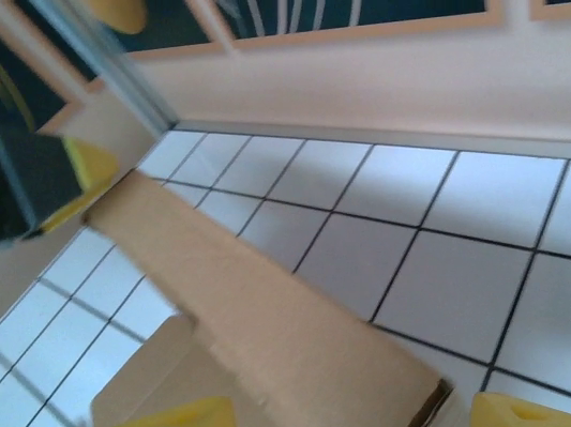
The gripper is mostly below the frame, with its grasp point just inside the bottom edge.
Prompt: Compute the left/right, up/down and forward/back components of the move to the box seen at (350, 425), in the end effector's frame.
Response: right 0.001m, then down 0.048m, then forward 0.041m

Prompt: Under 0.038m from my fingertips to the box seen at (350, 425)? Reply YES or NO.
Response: NO

